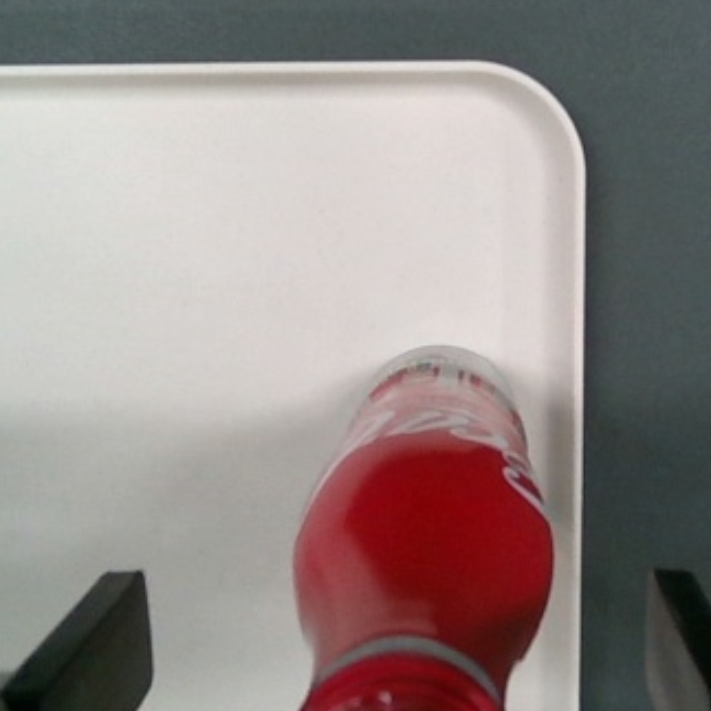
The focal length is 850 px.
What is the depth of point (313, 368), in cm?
27.7
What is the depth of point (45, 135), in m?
0.269
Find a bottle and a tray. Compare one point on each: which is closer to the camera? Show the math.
Bottle: at (421, 564), depth ≈ 13.7 cm
Tray: at (64, 318), depth ≈ 27.5 cm
Comparison: 13.7 < 27.5
Answer: bottle
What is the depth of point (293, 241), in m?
0.273
